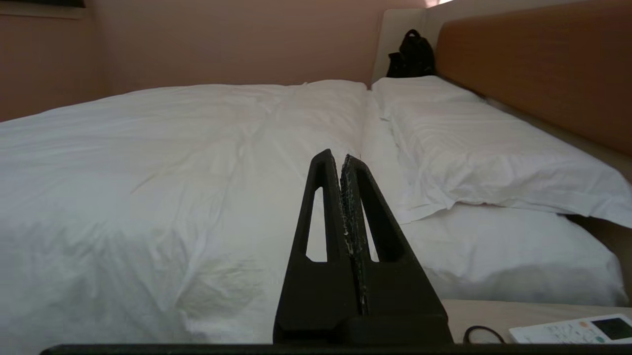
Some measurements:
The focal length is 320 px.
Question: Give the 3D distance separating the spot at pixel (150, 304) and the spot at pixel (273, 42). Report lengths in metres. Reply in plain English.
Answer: Straight-line distance, the spot at pixel (150, 304) to the spot at pixel (273, 42): 2.47 m.

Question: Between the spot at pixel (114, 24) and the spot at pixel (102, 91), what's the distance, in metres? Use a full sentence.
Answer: A string stretched from the spot at pixel (114, 24) to the spot at pixel (102, 91) would measure 0.58 m.

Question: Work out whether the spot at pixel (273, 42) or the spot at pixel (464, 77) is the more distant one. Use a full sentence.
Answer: Looking at the spot at pixel (273, 42) and the spot at pixel (464, 77), the one further back is the spot at pixel (273, 42).

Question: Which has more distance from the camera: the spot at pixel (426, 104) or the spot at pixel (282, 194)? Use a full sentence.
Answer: Between the spot at pixel (282, 194) and the spot at pixel (426, 104), the greater distance from the camera belongs to the spot at pixel (426, 104).

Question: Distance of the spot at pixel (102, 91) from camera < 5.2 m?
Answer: yes

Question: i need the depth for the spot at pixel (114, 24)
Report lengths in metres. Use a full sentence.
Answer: From the look of it, the spot at pixel (114, 24) is 2.65 m from the camera.

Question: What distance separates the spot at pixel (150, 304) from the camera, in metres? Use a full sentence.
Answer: The z-distance from the camera to the spot at pixel (150, 304) is 0.64 m.

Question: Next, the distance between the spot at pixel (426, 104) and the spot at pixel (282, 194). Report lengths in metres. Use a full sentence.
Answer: The distance separating the spot at pixel (426, 104) and the spot at pixel (282, 194) is roughly 0.88 m.

